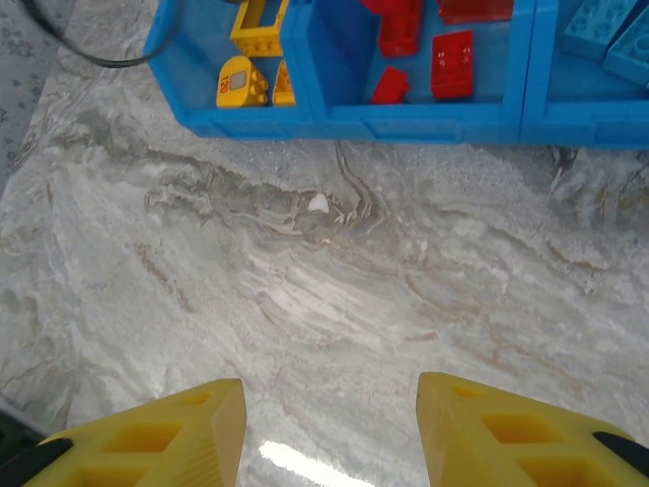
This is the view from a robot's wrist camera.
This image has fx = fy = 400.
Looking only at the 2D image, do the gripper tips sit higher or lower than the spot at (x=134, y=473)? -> higher
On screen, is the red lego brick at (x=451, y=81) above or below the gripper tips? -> above
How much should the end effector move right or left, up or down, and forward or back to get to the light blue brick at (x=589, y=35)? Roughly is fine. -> right: 19 cm, up: 9 cm, forward: 25 cm
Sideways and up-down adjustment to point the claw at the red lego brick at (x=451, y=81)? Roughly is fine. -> right: 10 cm, up: 6 cm
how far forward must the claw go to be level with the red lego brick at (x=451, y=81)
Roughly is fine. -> 27 cm
